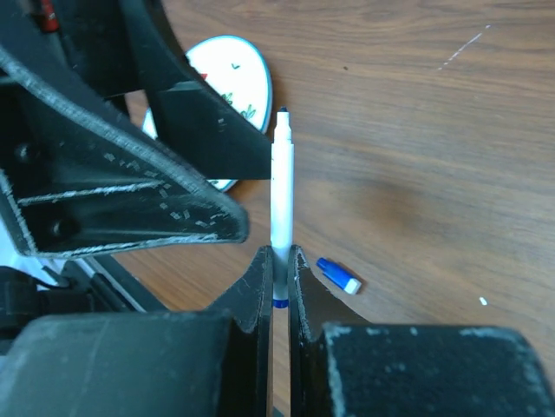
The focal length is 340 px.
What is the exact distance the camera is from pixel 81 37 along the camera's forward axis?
0.146m

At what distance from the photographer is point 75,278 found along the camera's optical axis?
49.0 centimetres

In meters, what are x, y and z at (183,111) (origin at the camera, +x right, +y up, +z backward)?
(-0.052, 0.053, -0.176)

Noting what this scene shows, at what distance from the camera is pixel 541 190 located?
8.78 inches

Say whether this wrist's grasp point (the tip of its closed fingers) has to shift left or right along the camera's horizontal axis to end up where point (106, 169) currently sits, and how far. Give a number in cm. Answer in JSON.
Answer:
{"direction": "left", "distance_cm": 6.3}

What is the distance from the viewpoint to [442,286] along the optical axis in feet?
0.802

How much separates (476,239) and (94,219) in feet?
0.772

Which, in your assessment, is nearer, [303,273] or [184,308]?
[303,273]

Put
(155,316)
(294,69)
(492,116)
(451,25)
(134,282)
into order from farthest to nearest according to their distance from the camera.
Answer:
(134,282) > (294,69) > (451,25) > (492,116) > (155,316)

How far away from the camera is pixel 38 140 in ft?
0.397

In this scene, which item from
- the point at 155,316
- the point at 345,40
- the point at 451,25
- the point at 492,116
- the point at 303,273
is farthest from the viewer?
the point at 345,40

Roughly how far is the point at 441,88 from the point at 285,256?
0.219 m

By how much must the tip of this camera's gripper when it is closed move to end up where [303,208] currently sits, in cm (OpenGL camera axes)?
(2.0, 2.3, -17.0)

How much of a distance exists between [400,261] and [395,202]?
0.047m

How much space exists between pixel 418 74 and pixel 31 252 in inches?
11.45

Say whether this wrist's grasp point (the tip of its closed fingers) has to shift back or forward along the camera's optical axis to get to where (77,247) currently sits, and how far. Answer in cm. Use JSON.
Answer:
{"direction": "back", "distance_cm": 2.2}

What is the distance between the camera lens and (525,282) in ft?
0.717

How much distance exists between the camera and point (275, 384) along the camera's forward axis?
30.1 cm

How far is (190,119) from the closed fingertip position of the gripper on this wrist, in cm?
8.7

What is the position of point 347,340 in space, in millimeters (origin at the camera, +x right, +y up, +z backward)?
(6, -12, -33)

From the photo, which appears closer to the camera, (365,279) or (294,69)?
(365,279)

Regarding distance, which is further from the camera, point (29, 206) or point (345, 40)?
point (345, 40)

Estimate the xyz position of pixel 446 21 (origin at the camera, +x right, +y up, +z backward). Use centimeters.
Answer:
(13.4, 15.9, -27.9)

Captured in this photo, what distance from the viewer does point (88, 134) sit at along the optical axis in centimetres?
11.6

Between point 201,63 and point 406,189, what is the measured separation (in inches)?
11.93

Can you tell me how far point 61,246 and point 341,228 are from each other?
21.4 centimetres

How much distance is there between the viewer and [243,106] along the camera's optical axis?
376 mm
